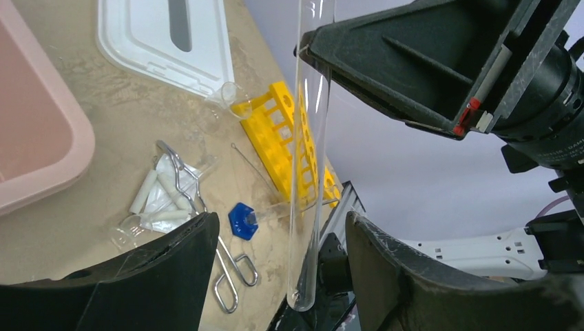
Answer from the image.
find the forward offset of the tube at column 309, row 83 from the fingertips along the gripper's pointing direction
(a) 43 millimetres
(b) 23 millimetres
a
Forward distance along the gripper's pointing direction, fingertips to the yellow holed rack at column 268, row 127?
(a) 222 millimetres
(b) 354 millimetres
b
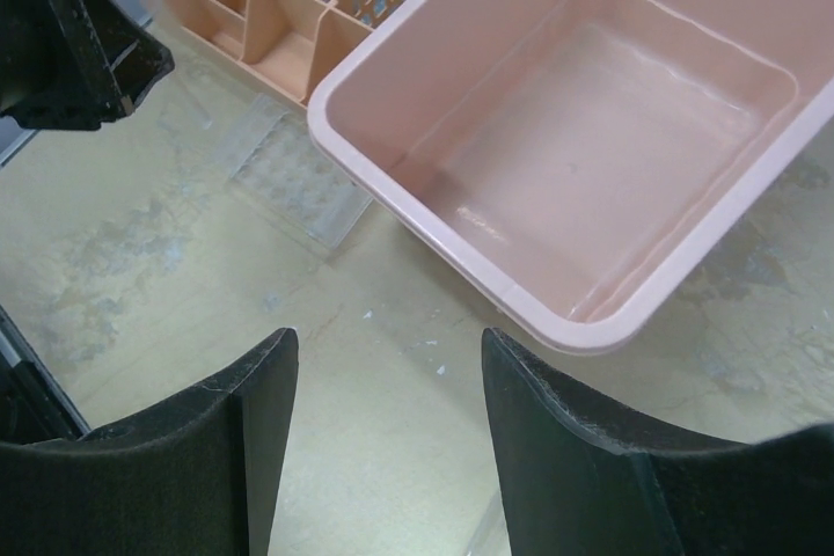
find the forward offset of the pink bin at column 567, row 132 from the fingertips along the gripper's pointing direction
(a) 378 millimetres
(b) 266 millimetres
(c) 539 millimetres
b
